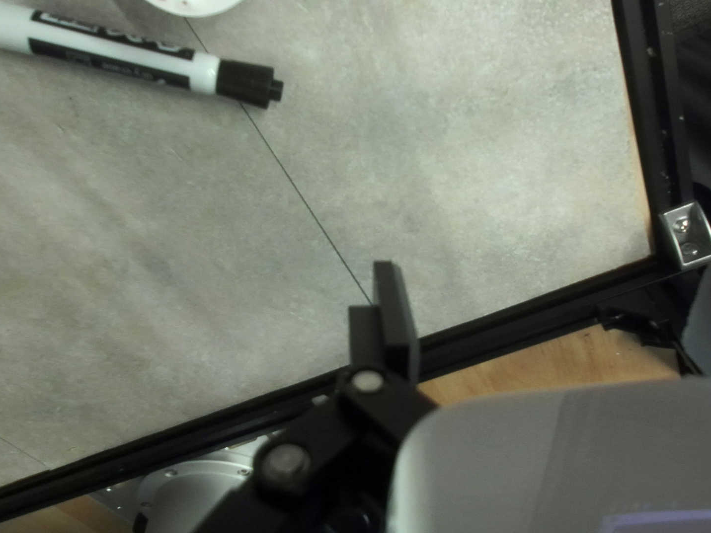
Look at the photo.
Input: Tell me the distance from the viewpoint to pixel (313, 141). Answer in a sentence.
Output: The depth is 251 millimeters.
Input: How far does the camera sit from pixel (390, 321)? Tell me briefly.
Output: Around 118 millimeters.
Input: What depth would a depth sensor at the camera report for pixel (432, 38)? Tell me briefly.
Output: Around 227 millimeters.
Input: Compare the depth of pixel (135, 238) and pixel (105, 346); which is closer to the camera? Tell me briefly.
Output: Looks like pixel (135, 238).
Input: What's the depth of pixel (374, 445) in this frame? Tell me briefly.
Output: Approximately 100 millimeters.
